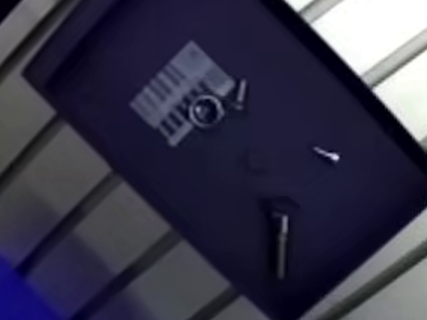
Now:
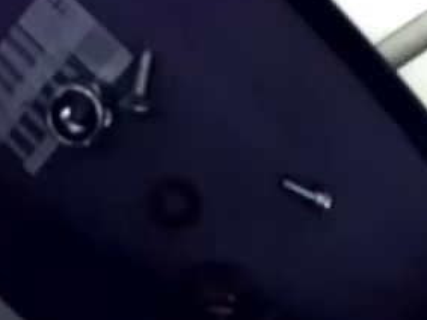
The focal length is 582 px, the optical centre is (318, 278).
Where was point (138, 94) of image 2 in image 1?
[239, 100]
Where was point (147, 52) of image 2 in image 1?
[243, 80]
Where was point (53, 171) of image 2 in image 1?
[186, 144]
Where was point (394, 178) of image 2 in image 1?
[372, 145]
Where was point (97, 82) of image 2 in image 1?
[215, 95]
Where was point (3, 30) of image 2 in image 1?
[161, 66]
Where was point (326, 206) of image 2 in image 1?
[336, 159]
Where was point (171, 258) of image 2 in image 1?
[251, 193]
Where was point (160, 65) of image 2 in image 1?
[250, 87]
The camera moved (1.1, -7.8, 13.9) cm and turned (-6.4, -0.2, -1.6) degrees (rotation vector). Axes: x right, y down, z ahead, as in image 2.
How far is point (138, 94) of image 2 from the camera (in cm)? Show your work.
In image 1: (239, 100)
Lens distortion: too large to triangulate
Estimated depth ≈ 14.6 cm
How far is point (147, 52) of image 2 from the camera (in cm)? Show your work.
In image 1: (243, 80)
Lens distortion: too large to triangulate
Estimated depth ≈ 14.5 cm
